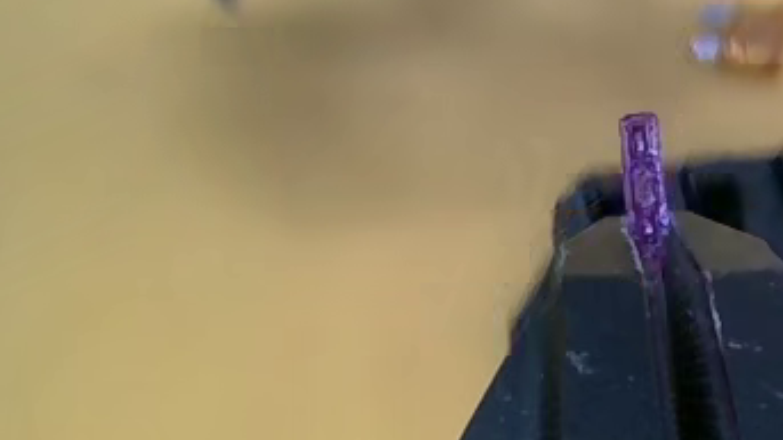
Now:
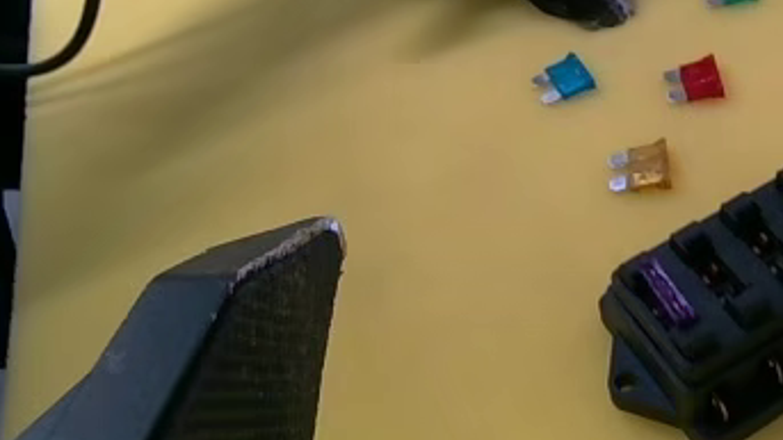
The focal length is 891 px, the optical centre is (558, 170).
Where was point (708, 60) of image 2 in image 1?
out of view
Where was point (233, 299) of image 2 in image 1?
on the gripper
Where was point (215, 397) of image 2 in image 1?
on the gripper
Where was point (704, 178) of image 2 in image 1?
out of view
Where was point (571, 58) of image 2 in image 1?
out of view
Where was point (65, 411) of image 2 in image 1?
on the gripper
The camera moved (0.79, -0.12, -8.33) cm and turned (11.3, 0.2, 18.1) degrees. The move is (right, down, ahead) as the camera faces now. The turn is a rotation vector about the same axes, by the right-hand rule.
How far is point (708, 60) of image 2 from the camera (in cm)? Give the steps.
In image 1: out of view, so can't triangulate
Depth by eye ≈ 28.9 cm
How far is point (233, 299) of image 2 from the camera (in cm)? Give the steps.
In image 1: it moves with the camera, so can't triangulate
Depth by eye ≈ 7.3 cm
